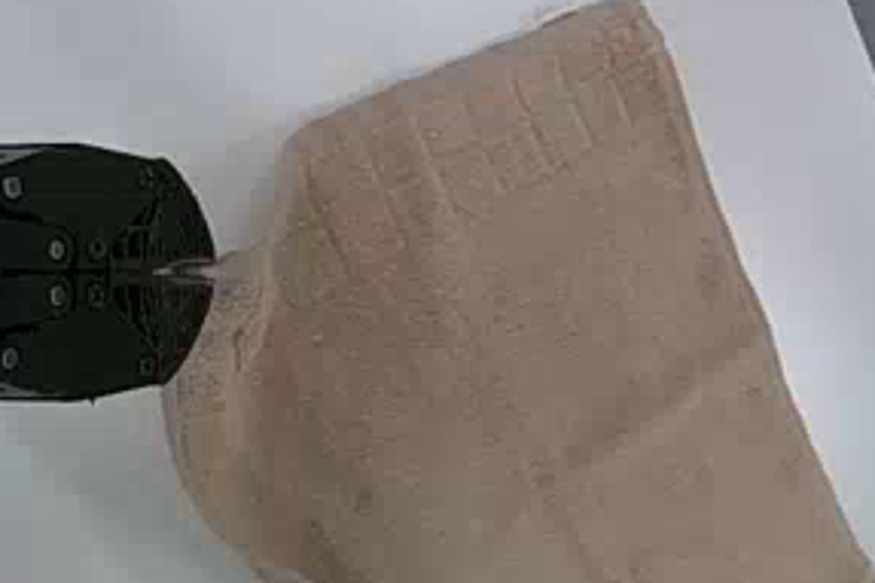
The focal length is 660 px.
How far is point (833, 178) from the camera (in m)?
0.434
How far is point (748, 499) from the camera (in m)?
0.412
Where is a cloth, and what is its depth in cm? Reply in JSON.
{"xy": [492, 444], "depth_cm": 34.8}
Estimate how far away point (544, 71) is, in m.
0.353
